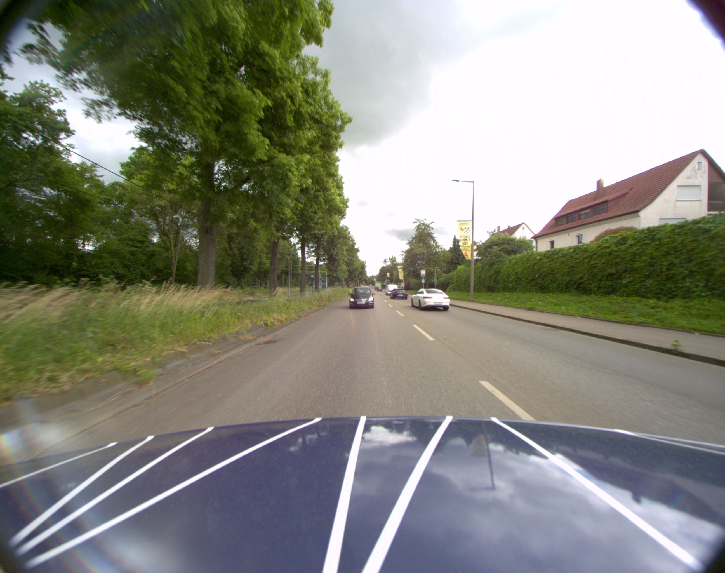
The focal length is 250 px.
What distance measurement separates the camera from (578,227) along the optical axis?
1050 inches

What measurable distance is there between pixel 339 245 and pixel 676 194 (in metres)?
29.0

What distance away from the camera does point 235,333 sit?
7217 mm

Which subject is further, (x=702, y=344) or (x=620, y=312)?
(x=620, y=312)

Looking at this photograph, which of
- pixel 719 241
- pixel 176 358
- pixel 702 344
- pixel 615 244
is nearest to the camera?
pixel 176 358

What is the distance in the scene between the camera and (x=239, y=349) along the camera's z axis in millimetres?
6642

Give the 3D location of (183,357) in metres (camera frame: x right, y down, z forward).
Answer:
(-3.65, 1.37, 5.16)

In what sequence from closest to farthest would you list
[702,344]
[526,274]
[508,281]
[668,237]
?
[702,344] → [668,237] → [526,274] → [508,281]

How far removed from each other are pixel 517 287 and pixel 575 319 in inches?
342

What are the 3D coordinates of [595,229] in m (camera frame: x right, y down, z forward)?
(22.83, -5.90, 25.07)

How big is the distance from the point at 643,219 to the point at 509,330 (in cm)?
2226

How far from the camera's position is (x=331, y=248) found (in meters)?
27.3

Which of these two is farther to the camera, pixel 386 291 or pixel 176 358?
pixel 386 291

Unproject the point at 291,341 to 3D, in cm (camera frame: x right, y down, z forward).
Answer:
(-231, 166, 815)

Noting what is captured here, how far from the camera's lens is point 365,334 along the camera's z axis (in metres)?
8.84

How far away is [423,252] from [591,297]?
3444 centimetres

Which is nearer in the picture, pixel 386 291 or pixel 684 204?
pixel 684 204

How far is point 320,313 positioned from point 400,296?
14.6 meters

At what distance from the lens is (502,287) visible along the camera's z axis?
21595mm

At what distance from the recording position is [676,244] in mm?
9504

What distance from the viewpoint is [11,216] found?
15467 millimetres

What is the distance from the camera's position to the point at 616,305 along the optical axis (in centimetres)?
1109

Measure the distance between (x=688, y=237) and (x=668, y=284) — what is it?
178cm
